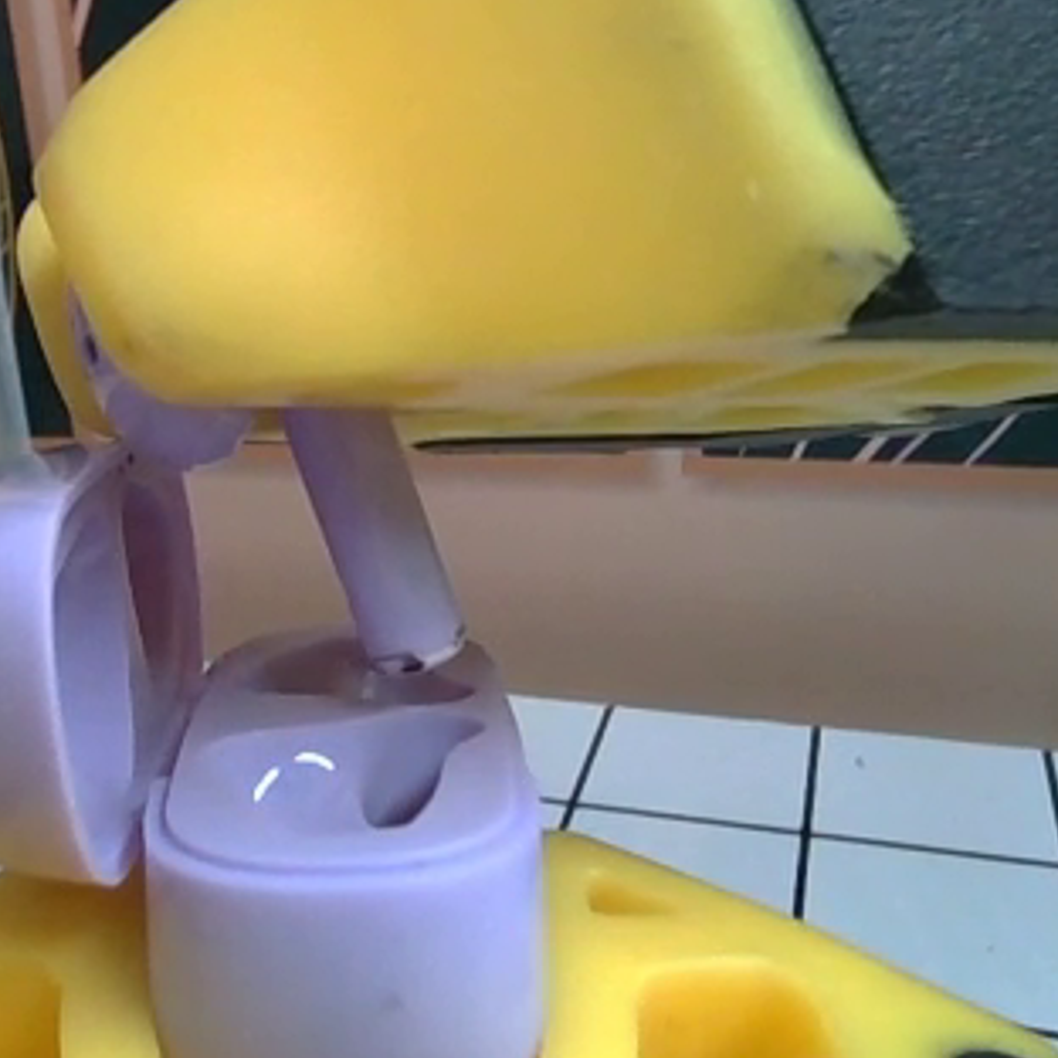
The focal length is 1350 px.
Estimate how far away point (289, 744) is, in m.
0.077
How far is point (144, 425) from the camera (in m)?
0.074
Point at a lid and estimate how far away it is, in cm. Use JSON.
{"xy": [18, 622], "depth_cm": 7.3}
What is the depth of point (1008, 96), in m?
0.063
